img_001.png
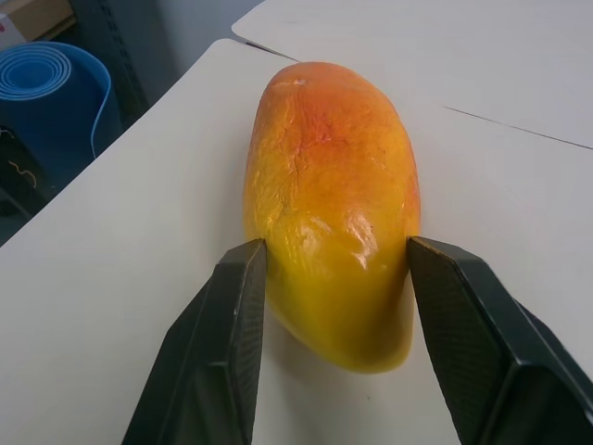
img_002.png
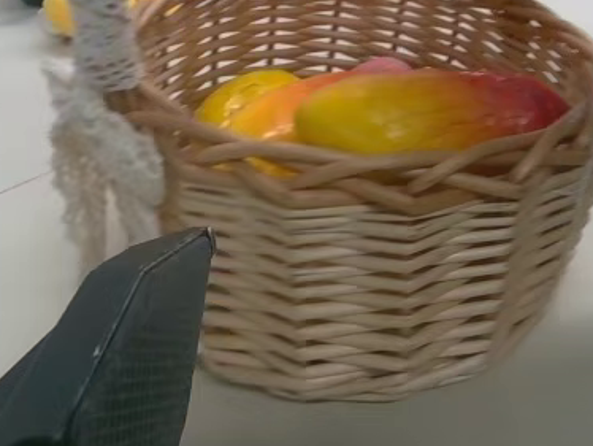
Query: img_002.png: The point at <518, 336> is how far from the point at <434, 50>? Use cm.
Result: 16.5 cm
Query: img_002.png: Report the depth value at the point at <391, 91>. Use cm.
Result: 18.5 cm
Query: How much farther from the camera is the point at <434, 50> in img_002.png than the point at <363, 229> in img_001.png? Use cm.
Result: 22.9 cm
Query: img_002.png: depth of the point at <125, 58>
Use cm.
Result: 18.0 cm
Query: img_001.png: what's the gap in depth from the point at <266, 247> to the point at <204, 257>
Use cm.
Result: 4.9 cm
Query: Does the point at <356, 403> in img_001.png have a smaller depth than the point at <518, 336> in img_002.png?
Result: yep
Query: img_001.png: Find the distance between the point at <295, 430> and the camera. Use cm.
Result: 10.2 cm
